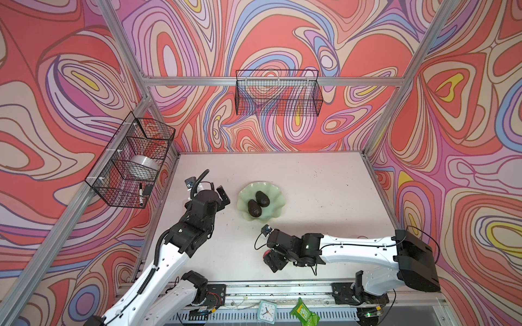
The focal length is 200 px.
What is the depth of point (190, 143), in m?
1.22
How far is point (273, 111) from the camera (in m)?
1.08
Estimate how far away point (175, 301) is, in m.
0.56
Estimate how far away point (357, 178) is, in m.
1.12
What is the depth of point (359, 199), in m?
1.03
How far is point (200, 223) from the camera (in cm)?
53.8
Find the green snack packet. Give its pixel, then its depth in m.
(300, 308), 0.711 m
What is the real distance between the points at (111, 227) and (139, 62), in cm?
68.8
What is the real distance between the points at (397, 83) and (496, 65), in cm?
36.7
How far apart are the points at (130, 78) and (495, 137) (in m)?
1.30
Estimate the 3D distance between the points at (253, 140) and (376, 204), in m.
0.76
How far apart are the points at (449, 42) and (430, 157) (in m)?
0.42
